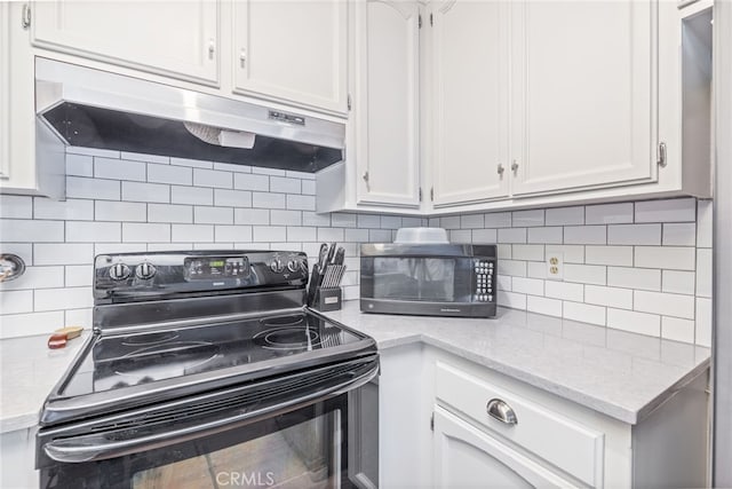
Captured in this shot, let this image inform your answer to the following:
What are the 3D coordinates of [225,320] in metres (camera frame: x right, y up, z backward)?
(-0.53, -0.29, -1.28)

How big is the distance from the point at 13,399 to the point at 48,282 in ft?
2.01

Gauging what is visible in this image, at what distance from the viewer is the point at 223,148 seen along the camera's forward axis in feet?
4.12

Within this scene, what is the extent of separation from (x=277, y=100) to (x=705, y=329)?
61.1 inches

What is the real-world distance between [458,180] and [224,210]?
100cm

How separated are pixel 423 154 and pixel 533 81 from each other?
1.78ft

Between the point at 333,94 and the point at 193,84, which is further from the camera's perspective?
the point at 333,94

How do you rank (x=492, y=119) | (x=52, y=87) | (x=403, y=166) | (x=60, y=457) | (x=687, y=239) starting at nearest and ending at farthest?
1. (x=60, y=457)
2. (x=52, y=87)
3. (x=687, y=239)
4. (x=492, y=119)
5. (x=403, y=166)

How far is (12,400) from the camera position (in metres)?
0.66

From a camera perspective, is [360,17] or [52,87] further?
[360,17]

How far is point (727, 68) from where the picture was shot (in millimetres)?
514

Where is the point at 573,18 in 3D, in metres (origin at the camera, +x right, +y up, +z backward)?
(0.64, 0.70, -1.03)

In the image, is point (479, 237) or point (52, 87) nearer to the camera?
point (52, 87)

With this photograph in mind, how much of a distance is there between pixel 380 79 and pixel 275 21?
18.5 inches

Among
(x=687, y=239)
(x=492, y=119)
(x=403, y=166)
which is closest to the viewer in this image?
(x=687, y=239)

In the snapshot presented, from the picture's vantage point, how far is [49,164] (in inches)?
39.1

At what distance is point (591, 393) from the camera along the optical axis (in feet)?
2.32

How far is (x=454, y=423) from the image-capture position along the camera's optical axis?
102 cm

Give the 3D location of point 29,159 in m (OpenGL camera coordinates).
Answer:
(-0.87, 0.22, -0.87)

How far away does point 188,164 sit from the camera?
1351mm

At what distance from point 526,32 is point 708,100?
22.3 inches

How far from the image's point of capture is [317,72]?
130 centimetres

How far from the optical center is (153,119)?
1021 mm
